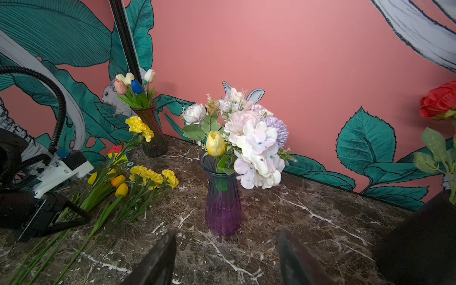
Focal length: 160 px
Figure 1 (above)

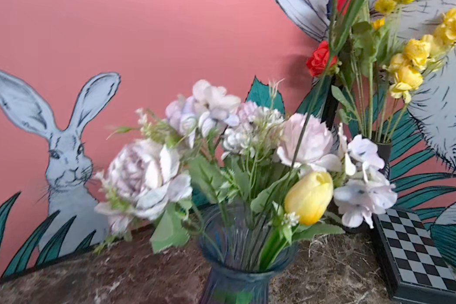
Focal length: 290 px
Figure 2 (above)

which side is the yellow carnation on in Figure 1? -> Left
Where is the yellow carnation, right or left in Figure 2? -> Right
